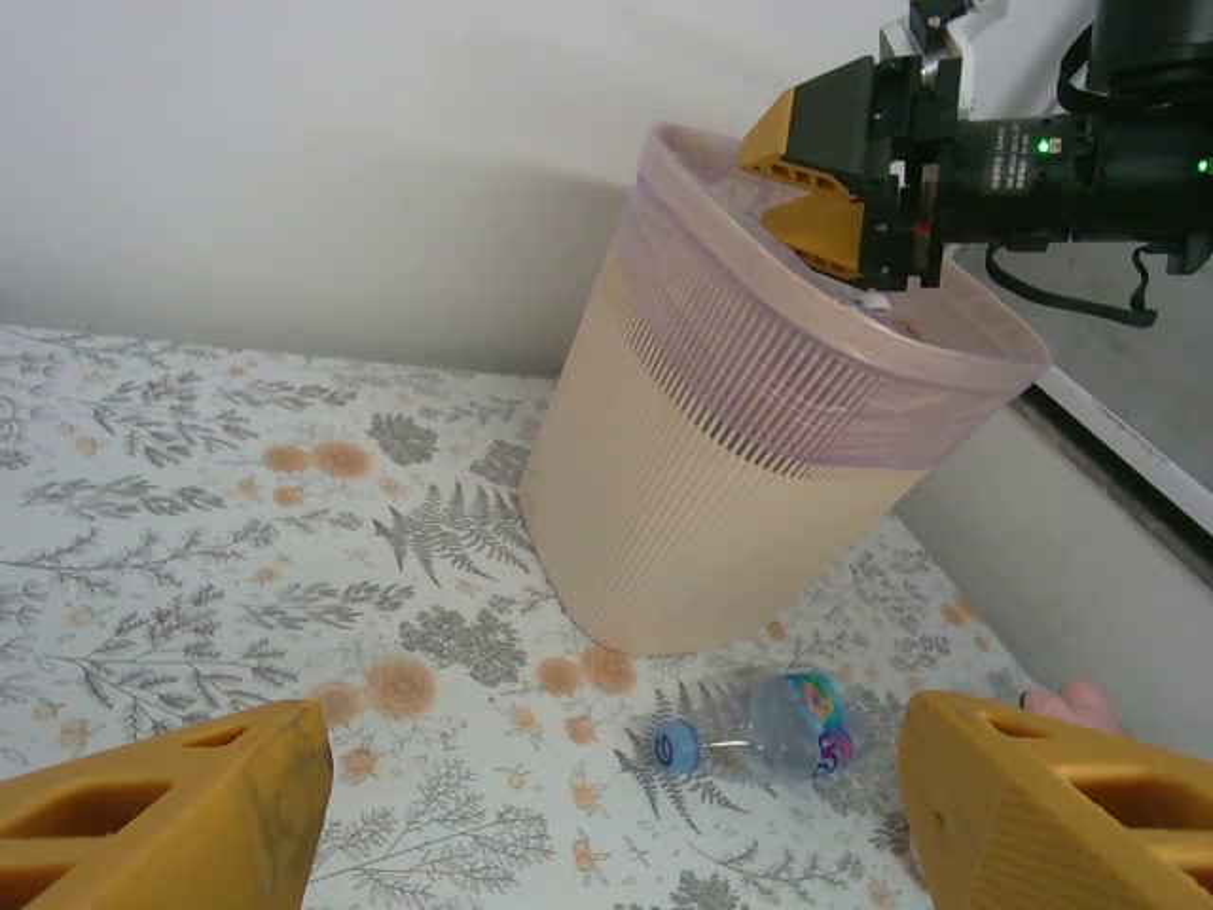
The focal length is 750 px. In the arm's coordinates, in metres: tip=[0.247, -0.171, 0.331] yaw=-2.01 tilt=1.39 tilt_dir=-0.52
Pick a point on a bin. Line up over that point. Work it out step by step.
Bin: pixel (759, 457)
Where the gripper would land: below the picture
Gap right in the picture ≈ 0.141 m
Gap up in the picture ≈ 0.277 m
Picture right, in the arm's axes = (cos(yaw), sin(yaw)) = (cos(-2.01), sin(-2.01)) = (-0.425, -0.905)
Picture up, in the arm's axes = (-sin(yaw), cos(yaw)) = (0.905, -0.425)
Move = gap right * picture right + gap up * picture up = 0.141 * (-0.425, -0.905) + 0.277 * (0.905, -0.425) = (0.191, -0.245) m
Target = tip + move = (0.247, -0.171) + (0.191, -0.245) = (0.438, -0.416) m
Length of the move = sqrt(0.191^2 + (-0.245)^2) = 0.311 m
Already lined up (within 0.02 m)? 0.311 >= 0.02, so no
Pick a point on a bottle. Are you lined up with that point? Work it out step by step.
Bottle: pixel (778, 725)
Where the gripper would land: below the picture
Gap right in the picture ≈ 0.248 m
Gap up in the picture ≈ 0.241 m
Picture right, in the arm's axes = (cos(yaw), sin(yaw)) = (cos(-2.01), sin(-2.01)) = (-0.425, -0.905)
Picture up, in the arm's axes = (-sin(yaw), cos(yaw)) = (0.905, -0.425)
Move = gap right * picture right + gap up * picture up = 0.248 * (-0.425, -0.905) + 0.241 * (0.905, -0.425) = (0.113, -0.327) m
Target = tip + move = (0.247, -0.171) + (0.113, -0.327) = (0.360, -0.498) m
Length of the move = sqrt(0.113^2 + (-0.327)^2) = 0.346 m
Lined up (within 0.02 m)? 0.346 >= 0.02, so no
